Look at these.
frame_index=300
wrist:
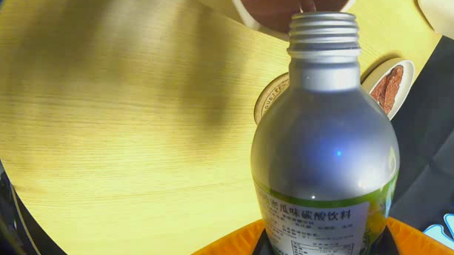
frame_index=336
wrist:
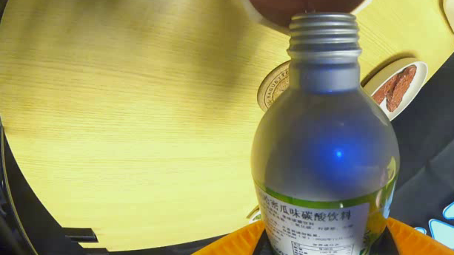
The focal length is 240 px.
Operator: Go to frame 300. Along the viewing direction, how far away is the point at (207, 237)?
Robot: 39.8 centimeters.
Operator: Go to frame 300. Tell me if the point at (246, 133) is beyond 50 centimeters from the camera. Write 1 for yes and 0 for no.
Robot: 0
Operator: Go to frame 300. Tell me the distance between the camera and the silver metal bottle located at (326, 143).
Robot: 7.3 centimeters.
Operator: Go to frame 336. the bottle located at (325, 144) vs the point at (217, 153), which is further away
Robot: The point at (217, 153).
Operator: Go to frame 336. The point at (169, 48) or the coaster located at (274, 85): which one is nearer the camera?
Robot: The point at (169, 48).
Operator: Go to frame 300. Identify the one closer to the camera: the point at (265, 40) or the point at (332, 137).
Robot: The point at (332, 137).
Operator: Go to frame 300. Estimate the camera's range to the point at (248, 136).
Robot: 30.6 centimeters.
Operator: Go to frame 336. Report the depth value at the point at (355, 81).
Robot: 7.8 centimeters.
